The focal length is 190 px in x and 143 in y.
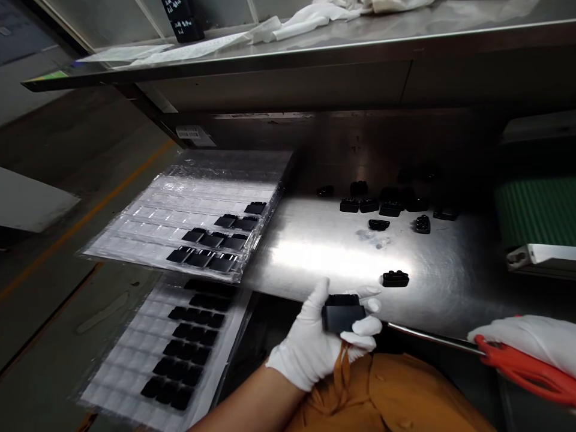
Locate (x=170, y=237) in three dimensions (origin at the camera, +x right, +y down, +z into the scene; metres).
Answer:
(-0.309, 0.076, 0.547)

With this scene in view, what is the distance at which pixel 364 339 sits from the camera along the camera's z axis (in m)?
0.192

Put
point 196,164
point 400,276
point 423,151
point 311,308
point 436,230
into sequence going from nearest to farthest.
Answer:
point 311,308 → point 400,276 → point 436,230 → point 423,151 → point 196,164

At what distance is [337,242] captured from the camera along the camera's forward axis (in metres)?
0.488

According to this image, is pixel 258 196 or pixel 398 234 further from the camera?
pixel 258 196

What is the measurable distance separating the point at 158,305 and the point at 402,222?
1037 mm

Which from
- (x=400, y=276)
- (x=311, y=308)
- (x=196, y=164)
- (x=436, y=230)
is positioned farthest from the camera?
(x=196, y=164)

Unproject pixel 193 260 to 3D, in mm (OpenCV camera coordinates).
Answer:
(-212, 134, 459)

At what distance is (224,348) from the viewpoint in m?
0.678

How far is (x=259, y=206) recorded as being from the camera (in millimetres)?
515

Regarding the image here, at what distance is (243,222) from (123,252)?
332mm

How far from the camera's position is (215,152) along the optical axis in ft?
2.486

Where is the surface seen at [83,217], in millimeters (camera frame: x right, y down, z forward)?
(-2098, 23, 2231)

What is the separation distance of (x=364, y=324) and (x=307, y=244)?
12.32 inches

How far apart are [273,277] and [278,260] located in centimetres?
5.4

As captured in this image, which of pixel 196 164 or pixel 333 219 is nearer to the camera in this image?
pixel 333 219

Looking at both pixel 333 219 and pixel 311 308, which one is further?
pixel 333 219

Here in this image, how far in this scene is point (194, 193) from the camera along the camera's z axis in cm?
62.9

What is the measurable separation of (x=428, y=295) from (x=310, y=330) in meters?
0.319

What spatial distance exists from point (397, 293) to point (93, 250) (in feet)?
2.631

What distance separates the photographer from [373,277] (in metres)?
0.418

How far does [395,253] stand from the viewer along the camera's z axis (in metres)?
0.438

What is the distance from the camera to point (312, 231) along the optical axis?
0.528m
